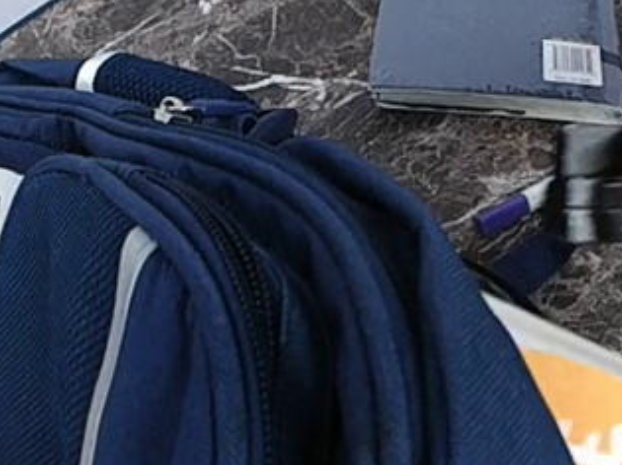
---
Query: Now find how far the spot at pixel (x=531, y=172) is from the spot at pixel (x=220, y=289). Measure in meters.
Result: 0.304 m
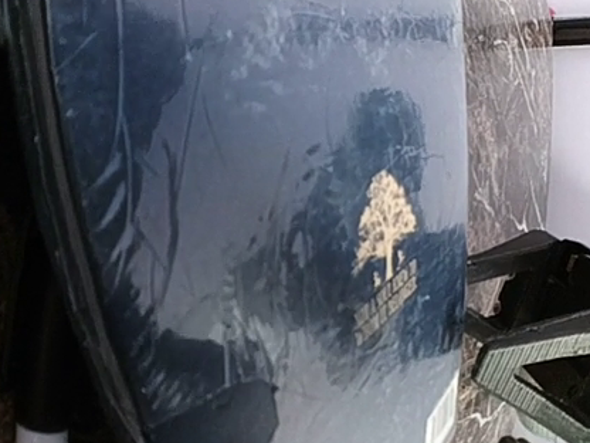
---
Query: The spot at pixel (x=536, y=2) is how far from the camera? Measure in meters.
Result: 0.456 m
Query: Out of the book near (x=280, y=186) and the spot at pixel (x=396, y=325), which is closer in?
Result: the book near (x=280, y=186)
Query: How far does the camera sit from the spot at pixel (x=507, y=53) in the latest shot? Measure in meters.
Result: 0.337 m
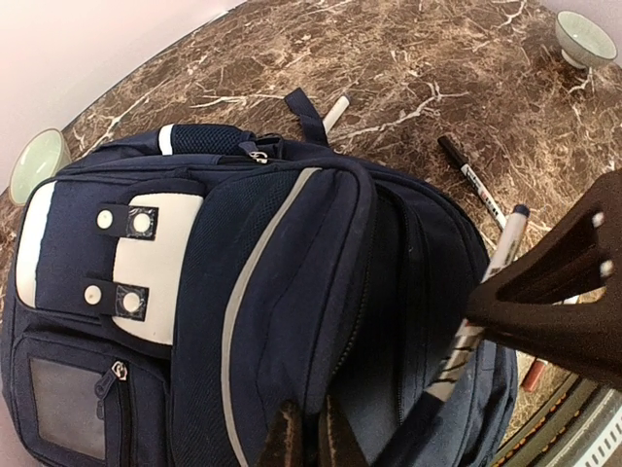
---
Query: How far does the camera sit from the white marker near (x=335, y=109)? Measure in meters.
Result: 0.369 m
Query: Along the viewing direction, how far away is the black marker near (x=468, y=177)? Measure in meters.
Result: 0.319 m
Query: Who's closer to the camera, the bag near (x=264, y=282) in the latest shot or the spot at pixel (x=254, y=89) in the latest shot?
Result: the bag near (x=264, y=282) in the latest shot
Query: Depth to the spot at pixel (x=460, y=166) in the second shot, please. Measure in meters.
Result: 0.151 m
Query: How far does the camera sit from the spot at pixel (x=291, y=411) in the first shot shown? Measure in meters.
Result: 0.102 m
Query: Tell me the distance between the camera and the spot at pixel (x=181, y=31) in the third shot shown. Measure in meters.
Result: 0.490 m
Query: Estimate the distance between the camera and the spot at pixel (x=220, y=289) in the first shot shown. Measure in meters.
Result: 0.106 m
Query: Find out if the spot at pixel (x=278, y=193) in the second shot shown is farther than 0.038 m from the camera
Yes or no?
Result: yes
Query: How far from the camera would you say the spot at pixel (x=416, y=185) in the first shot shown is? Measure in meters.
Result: 0.380 m
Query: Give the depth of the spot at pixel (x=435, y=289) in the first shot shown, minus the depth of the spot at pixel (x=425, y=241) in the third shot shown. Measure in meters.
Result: -0.086 m
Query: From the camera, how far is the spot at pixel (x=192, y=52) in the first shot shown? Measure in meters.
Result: 0.455 m
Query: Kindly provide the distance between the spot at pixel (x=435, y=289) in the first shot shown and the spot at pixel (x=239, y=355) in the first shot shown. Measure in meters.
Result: 0.031 m
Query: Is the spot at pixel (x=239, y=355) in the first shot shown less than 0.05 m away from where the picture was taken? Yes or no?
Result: no
